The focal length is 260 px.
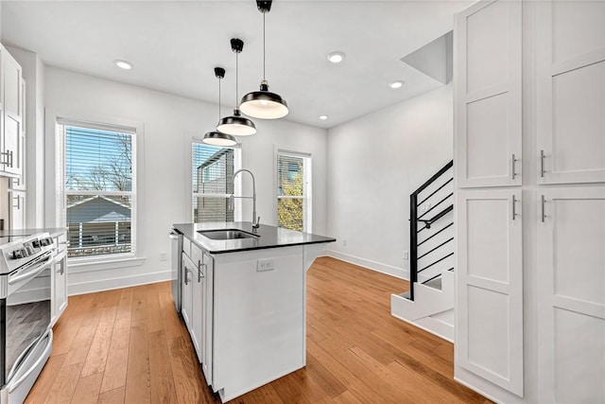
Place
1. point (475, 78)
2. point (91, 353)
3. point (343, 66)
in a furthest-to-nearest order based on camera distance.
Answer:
point (343, 66) > point (91, 353) > point (475, 78)

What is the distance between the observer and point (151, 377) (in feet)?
5.82

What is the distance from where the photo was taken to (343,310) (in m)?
2.88

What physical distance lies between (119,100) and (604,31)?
15.3 ft

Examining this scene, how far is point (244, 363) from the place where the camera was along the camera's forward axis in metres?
1.64

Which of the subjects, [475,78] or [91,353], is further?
[91,353]

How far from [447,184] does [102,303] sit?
4.61m

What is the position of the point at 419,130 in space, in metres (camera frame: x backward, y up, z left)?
(-3.89, 1.09, -1.77)

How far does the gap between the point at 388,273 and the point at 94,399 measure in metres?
3.84

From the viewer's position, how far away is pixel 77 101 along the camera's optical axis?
330cm

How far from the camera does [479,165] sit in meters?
1.66

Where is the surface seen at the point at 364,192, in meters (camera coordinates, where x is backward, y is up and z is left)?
(-4.82, 0.18, -1.16)

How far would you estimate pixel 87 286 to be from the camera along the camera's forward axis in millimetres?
3342

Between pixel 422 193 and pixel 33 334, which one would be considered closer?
pixel 33 334

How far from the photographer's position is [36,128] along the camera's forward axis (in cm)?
293

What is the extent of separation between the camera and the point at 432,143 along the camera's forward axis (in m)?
3.73

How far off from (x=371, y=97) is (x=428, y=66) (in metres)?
0.96

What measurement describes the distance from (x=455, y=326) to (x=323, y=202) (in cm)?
408

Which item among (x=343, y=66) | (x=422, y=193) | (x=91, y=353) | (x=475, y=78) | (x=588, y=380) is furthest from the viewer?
(x=422, y=193)

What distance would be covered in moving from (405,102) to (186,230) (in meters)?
3.69

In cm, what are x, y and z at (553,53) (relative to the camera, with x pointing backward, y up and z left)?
(-138, 80, -135)

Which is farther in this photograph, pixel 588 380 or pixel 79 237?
pixel 79 237

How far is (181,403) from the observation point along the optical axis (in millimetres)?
1547
